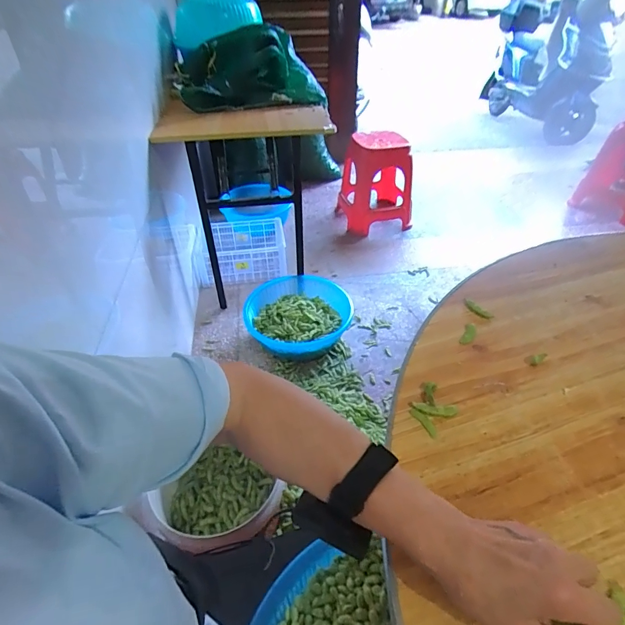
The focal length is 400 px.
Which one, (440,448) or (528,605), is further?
(440,448)

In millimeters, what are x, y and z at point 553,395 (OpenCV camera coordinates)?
(292, 101, 482)

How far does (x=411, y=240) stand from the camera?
2.21 metres

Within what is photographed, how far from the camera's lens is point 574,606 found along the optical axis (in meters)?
0.26

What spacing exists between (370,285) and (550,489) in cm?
155.8

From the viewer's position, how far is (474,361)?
0.53 meters

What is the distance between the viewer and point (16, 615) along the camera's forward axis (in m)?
0.17

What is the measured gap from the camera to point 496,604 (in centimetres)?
27.6

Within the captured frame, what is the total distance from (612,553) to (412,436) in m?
0.20

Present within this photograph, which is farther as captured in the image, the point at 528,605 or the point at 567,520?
the point at 567,520

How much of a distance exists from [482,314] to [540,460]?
0.23 metres

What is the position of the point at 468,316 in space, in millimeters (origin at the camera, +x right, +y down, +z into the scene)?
(233, 6, 595)

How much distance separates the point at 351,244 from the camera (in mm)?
2158

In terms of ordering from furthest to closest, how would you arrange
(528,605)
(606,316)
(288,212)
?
(288,212) → (606,316) → (528,605)

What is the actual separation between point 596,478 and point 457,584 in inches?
8.79

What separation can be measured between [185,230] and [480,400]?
6.318 feet

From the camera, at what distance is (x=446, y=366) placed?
20.54 inches

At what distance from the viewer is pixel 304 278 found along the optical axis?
5.643ft

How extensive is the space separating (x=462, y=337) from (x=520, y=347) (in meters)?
0.08

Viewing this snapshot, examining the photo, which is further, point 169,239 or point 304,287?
point 169,239

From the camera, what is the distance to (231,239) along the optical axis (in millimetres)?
2134

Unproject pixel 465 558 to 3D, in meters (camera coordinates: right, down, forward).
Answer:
(0.110, 0.177, 0.287)

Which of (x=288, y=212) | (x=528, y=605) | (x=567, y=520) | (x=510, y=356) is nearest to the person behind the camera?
(x=528, y=605)
